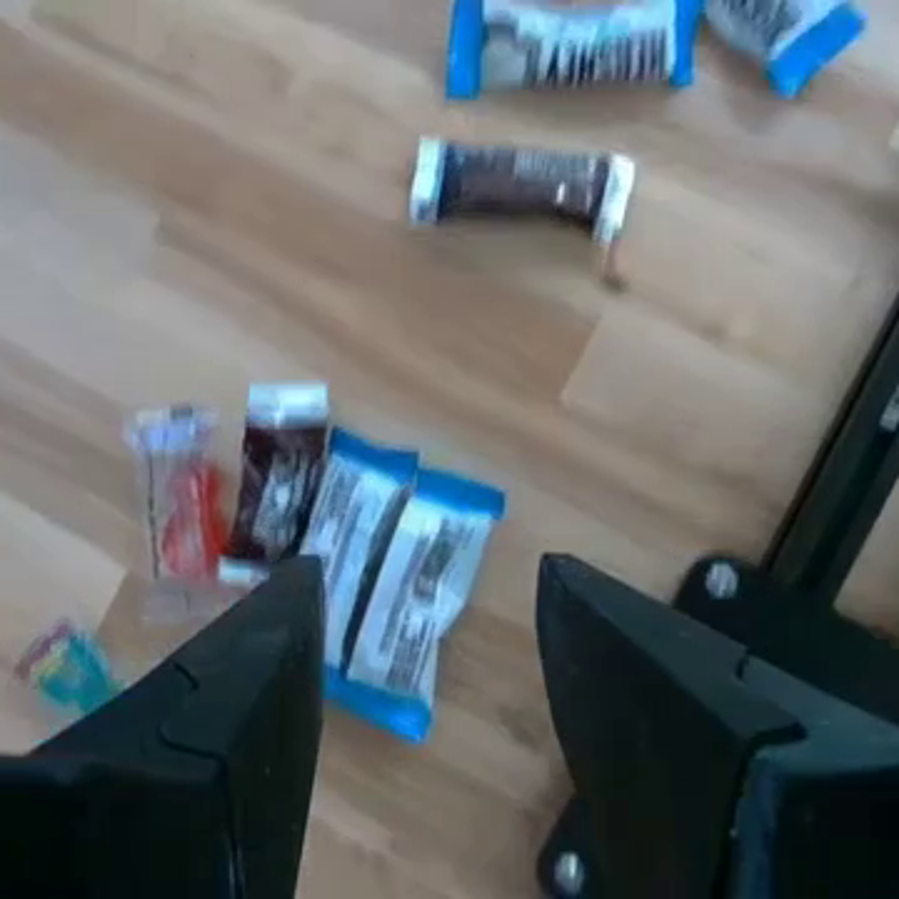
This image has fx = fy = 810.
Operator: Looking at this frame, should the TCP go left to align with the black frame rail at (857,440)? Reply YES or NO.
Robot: NO.
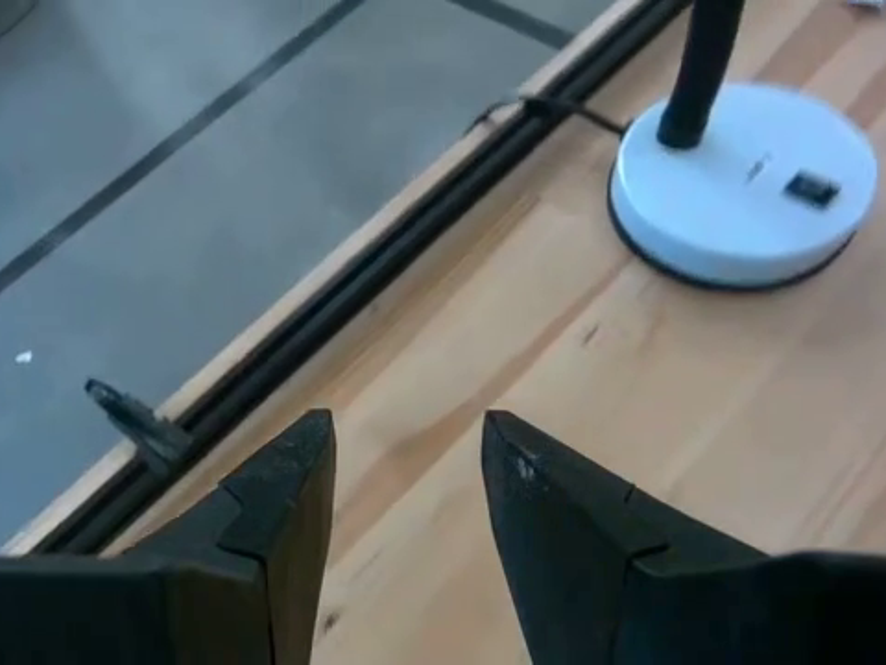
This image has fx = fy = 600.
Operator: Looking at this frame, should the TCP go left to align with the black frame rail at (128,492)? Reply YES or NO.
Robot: YES.
